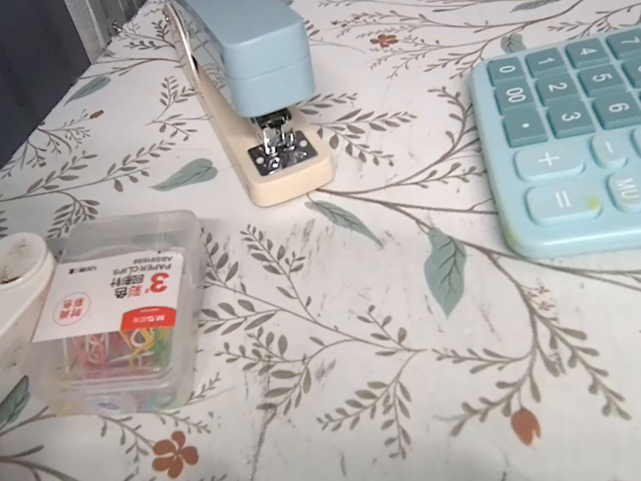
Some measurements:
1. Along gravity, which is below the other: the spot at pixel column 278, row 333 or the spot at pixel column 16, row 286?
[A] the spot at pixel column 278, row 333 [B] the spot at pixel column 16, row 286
A
